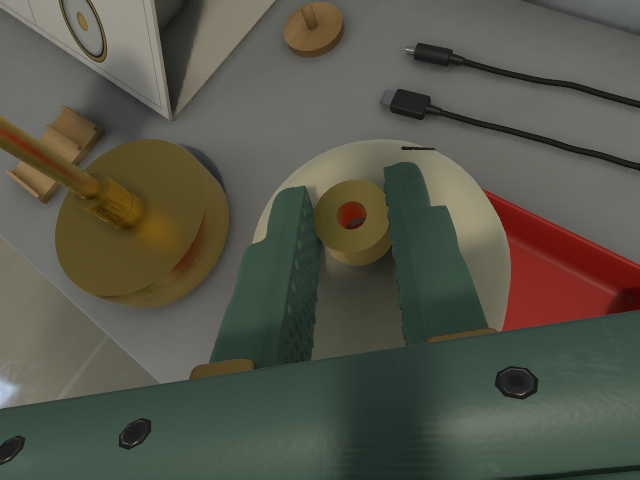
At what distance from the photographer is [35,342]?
51.32 inches

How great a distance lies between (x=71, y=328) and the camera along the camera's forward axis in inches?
50.78

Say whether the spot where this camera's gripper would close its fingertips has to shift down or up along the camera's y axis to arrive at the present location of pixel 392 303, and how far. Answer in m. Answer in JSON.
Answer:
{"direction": "down", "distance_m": 0.032}

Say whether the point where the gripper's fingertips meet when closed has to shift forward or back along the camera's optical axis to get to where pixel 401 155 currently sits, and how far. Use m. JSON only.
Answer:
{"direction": "forward", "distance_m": 0.019}

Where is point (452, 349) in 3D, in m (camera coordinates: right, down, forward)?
(0.017, 0.014, 0.063)

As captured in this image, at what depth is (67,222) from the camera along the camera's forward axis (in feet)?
1.14

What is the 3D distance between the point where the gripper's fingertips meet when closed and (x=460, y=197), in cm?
3.9

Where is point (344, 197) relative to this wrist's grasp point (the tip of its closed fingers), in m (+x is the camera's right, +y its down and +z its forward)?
(-0.002, -0.001, -0.003)

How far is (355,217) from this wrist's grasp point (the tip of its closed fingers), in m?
0.009

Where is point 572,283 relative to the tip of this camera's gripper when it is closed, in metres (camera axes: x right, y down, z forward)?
(0.138, 0.037, 0.128)

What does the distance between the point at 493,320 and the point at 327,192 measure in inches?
2.88

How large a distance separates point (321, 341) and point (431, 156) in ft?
0.25

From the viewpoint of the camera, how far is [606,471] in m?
0.05

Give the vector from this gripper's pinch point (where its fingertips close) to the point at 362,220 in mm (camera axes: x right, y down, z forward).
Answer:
(4, 5, 10)

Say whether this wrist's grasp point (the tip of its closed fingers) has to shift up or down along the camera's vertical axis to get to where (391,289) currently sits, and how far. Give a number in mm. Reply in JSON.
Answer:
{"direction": "down", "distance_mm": 27}

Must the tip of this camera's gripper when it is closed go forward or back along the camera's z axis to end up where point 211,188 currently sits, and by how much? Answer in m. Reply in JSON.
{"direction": "forward", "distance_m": 0.184}

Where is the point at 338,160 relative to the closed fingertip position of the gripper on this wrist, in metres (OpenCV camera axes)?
(-0.003, -0.017, 0.023)

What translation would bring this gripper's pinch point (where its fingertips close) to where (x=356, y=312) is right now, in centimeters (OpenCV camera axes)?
(0.2, 3.5, 0.0)

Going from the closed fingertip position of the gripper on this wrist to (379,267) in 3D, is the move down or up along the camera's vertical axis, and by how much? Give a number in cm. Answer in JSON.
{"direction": "down", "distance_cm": 2.0}

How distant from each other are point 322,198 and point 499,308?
0.242 feet
